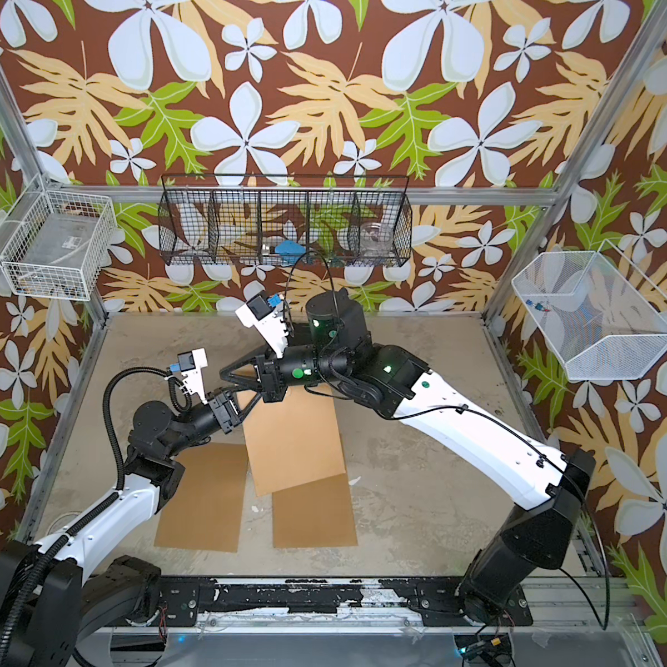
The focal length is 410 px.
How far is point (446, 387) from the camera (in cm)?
49.8
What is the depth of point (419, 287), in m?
1.20
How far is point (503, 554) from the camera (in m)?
0.55
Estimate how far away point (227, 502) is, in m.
0.90
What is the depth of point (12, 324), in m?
0.86
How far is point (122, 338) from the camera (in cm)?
118.6
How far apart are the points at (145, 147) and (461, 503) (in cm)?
103.3
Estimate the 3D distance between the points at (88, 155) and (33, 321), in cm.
39.2
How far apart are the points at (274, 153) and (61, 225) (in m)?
0.52
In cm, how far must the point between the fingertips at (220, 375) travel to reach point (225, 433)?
9.7
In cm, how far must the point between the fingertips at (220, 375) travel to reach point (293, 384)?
12.0
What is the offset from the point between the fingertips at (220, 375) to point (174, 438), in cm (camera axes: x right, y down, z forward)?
-7.1, 9.7, 0.3
